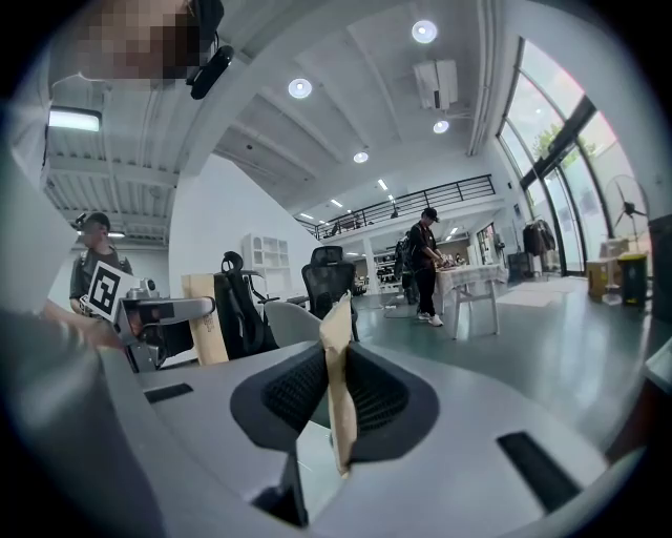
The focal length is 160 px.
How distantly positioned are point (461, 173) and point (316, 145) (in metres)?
5.452

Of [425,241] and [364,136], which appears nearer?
[425,241]

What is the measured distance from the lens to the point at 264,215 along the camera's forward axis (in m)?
3.252

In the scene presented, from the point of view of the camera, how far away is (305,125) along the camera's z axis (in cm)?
424.6

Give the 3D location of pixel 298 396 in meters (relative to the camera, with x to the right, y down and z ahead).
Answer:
(-0.021, 0.069, 0.069)

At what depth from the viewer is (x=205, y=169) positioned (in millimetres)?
2073

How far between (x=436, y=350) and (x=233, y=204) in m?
3.798

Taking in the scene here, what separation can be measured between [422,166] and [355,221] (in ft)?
11.238

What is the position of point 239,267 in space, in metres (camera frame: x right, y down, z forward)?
(-0.682, 0.009, 1.004)

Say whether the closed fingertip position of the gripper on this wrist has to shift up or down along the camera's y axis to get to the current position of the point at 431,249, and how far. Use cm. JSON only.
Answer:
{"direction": "up", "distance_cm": 27.5}

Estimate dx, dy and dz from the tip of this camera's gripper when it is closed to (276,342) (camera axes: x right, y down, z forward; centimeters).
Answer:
(-32.4, 35.9, 67.4)

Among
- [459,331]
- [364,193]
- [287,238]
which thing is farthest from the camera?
[364,193]

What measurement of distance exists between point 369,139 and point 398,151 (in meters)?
1.254

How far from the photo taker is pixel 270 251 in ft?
10.042

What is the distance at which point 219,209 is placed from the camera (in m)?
2.307

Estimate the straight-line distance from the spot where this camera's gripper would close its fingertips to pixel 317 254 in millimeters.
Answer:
1297

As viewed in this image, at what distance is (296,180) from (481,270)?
25.424 feet

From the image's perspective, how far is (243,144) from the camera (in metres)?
4.354

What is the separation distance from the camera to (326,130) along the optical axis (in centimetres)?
464.2

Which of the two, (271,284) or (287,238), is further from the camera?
(287,238)

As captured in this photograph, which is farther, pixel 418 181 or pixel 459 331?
pixel 418 181

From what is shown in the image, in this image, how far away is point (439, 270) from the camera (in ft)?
6.229

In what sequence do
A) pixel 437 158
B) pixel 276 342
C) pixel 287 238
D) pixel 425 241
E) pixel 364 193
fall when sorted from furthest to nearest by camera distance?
pixel 364 193 > pixel 437 158 > pixel 287 238 > pixel 425 241 > pixel 276 342

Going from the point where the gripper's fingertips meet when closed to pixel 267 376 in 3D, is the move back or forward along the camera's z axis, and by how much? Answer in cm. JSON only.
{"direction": "back", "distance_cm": 4.4}

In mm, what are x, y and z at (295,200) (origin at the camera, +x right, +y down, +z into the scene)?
(-2111, -3294, 7449)

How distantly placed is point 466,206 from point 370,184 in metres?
4.379

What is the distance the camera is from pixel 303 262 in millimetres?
4038
